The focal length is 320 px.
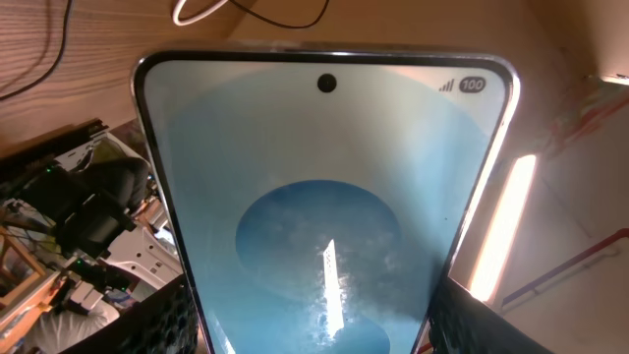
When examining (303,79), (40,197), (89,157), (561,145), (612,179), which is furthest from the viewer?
(561,145)

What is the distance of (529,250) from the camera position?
2.121 metres

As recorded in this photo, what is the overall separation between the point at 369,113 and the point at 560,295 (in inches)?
97.62

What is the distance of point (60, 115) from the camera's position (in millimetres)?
430

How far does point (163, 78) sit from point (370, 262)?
0.066 m

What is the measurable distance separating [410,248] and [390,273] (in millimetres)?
10

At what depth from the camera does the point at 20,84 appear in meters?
0.319

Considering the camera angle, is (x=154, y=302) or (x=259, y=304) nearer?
(x=154, y=302)

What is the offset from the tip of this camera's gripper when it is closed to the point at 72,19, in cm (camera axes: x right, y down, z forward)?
(-23.8, -19.0, 21.5)

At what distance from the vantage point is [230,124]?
0.068m

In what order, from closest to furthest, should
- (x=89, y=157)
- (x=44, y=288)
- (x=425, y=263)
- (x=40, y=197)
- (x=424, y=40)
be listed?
(x=425, y=263)
(x=40, y=197)
(x=89, y=157)
(x=424, y=40)
(x=44, y=288)

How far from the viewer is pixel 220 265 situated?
0.086 m

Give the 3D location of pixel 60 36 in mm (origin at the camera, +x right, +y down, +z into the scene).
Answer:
(-256, -142, 316)

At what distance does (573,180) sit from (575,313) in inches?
32.85

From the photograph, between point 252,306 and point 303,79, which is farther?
point 252,306

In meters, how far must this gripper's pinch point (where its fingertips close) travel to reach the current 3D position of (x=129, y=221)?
0.444

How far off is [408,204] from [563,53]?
3.237 ft

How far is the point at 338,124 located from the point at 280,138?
0.042 feet

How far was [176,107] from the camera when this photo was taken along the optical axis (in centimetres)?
6.6

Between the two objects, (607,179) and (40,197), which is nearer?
(40,197)

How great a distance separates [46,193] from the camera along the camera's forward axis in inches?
16.94

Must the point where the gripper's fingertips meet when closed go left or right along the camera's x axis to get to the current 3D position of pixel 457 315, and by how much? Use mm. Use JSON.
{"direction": "right", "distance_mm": 34}

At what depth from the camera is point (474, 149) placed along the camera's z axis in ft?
0.232

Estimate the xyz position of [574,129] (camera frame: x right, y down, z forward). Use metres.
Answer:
(1.812, -0.341, 2.201)

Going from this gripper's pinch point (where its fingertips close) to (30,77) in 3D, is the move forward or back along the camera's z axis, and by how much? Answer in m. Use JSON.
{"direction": "forward", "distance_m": 0.230}

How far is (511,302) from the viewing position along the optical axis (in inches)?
81.90

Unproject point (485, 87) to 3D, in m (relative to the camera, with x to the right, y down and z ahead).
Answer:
(0.034, -0.018, 0.064)
